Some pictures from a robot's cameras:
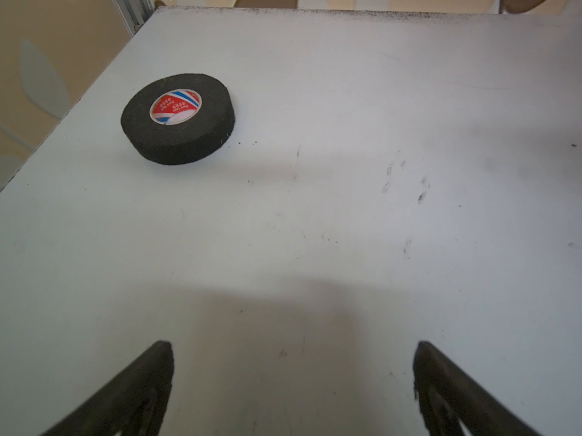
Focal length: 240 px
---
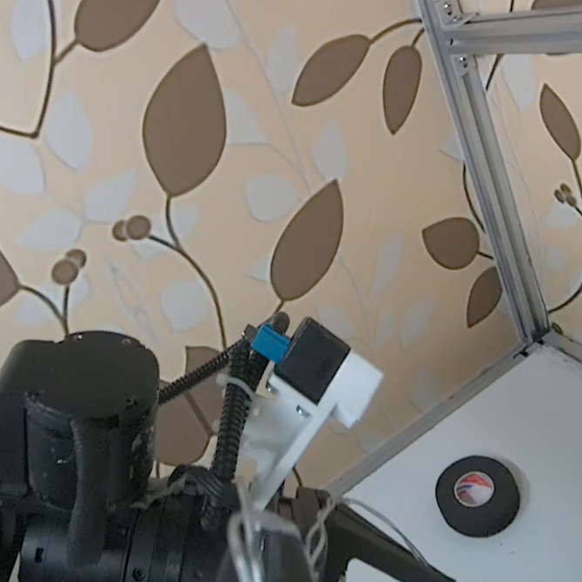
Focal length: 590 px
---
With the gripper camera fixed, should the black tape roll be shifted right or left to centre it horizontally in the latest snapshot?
Left
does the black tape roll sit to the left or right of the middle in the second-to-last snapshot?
Left
